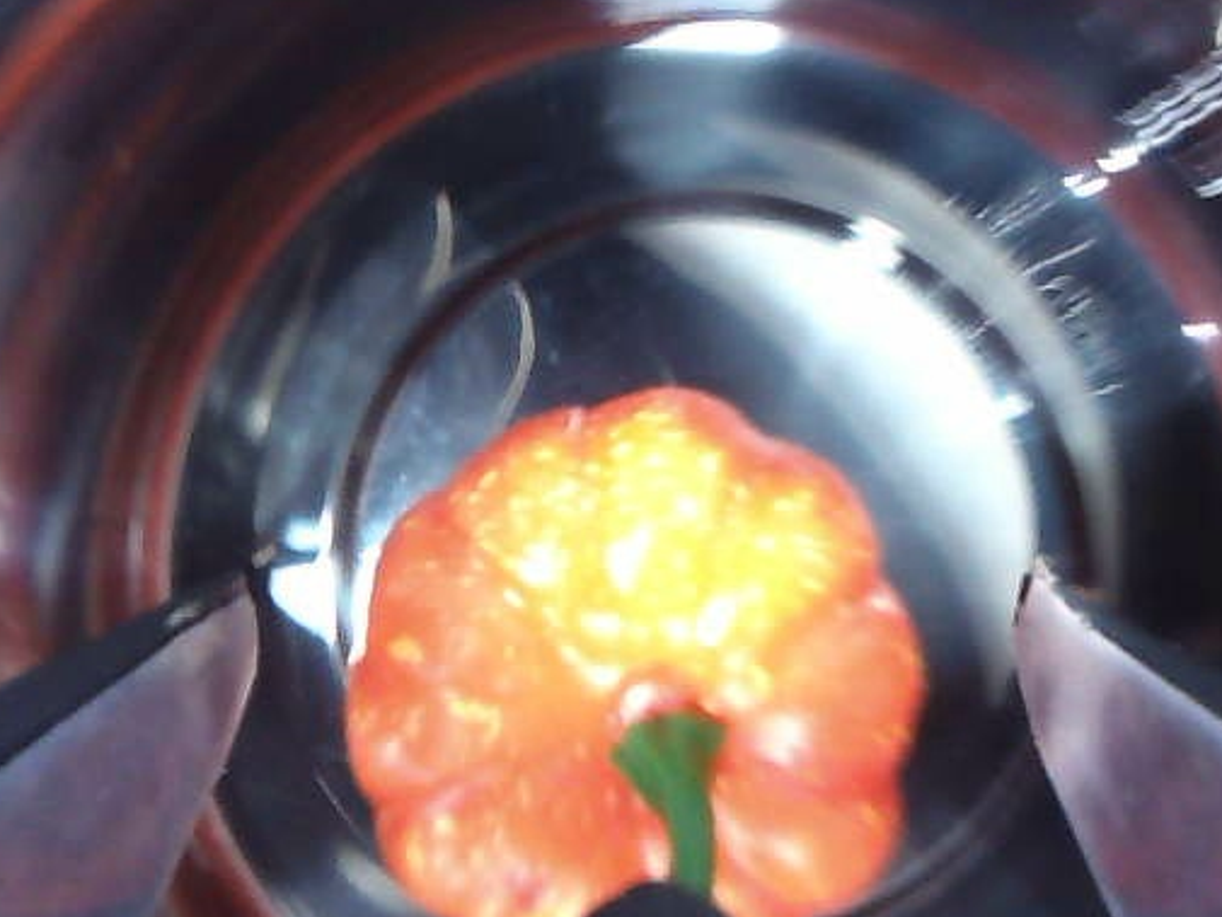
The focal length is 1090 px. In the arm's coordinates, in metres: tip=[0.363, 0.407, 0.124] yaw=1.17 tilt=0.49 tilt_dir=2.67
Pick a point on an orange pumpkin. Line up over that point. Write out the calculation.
Orange pumpkin: at (635, 637)
Going straight down, the gripper lands at: (638, 601)
Gap right in the image ≈ -0.001 m
Gap up in the image ≈ -0.004 m
Image right, in the arm's axes = (cos(yaw), sin(yaw)) = (cos(1.17), sin(1.17)) = (0.390, 0.921)
Image up, in the arm's axes = (-sin(yaw), cos(yaw)) = (-0.921, 0.390)
Move = gap right × image right + gap up × image up = -0.001 × (0.390, 0.921) + (-0.004) × (-0.921, 0.390) = (0.003, -0.002) m
Target = tip + move = (0.363, 0.407) + (0.003, -0.002) = (0.366, 0.405) m
Length of the move = √(0.003² + (-0.002)²) = 0.004 m
Lined up before the move (within 0.02 m)? 0.004 < 0.02, so yes
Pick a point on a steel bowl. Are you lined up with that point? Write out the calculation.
Steel bowl: at (862, 102)
Going straight down, the gripper lands at: (638, 601)
Gap right in the image ≈ 0.041 m
Gap up in the image ≈ 0.083 m
Image right, in the arm's axes = (cos(yaw), sin(yaw)) = (cos(1.17), sin(1.17)) = (0.390, 0.921)
Image up, in the arm's axes = (-sin(yaw), cos(yaw)) = (-0.921, 0.390)
Move = gap right × image right + gap up × image up = 0.041 × (0.390, 0.921) + 0.083 × (-0.921, 0.390) = (-0.060, 0.070) m
Target = tip + move = (0.363, 0.407) + (-0.060, 0.070) = (0.303, 0.477) m
Length of the move = √((-0.060)² + 0.070²) = 0.092 m
Lined up (within 0.02 m)? 0.092 ≥ 0.02, so no
